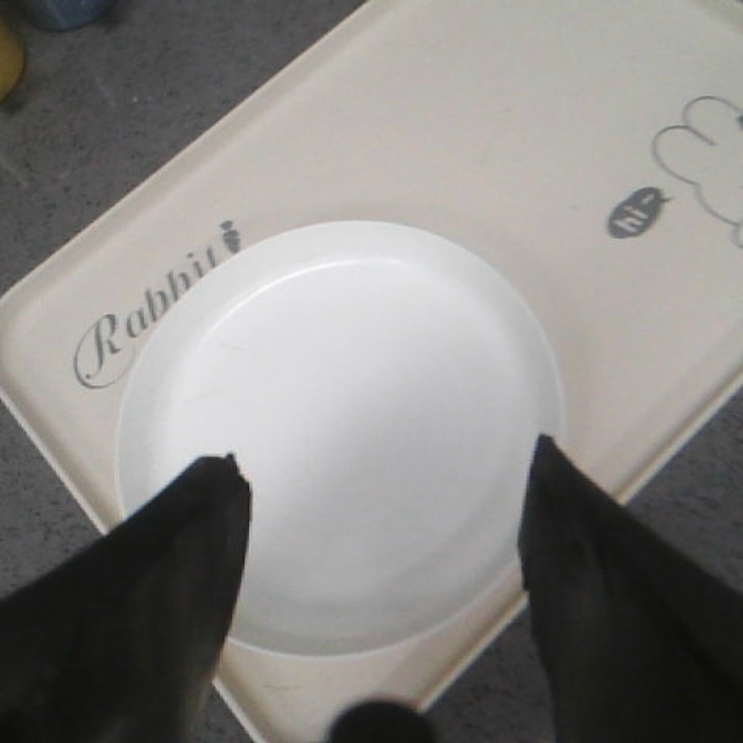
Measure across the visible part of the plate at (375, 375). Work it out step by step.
True size ≈ 17.7 cm
Opposite edges: (212, 271), (480, 595)
Size in the image = √((480 − 212)² + (595 − 271)²) = 420 px
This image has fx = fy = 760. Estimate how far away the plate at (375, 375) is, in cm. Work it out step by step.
Depth = focal length × true size / size in the image = 760 × 17.7 / 420 = 32.0 cm
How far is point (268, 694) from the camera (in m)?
0.29
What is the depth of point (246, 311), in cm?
34.6
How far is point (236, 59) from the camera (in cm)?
41.8
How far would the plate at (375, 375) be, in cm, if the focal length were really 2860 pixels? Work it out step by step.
Depth = focal length × true size / size in the image = 2860 × 17.7 / 420 = 120.5 cm
